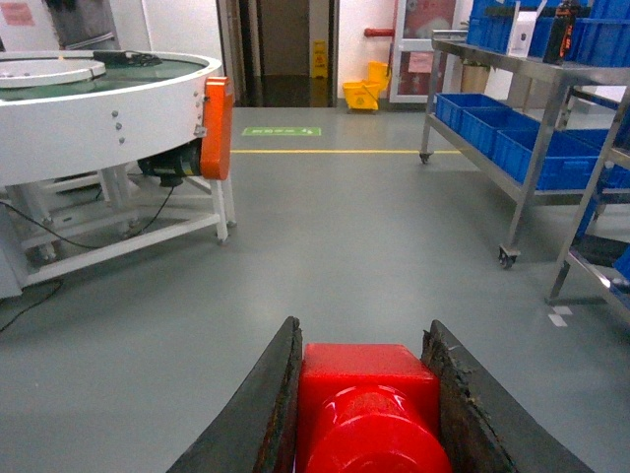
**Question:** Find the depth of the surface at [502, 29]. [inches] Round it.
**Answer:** 85 in

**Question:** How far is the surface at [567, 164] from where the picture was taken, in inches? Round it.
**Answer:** 68 in

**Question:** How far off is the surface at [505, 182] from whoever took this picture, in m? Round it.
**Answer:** 1.91 m

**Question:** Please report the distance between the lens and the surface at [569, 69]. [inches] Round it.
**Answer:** 59 in

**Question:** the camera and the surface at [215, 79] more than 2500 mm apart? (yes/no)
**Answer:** no

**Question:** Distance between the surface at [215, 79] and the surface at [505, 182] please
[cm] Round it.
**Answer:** 144 cm

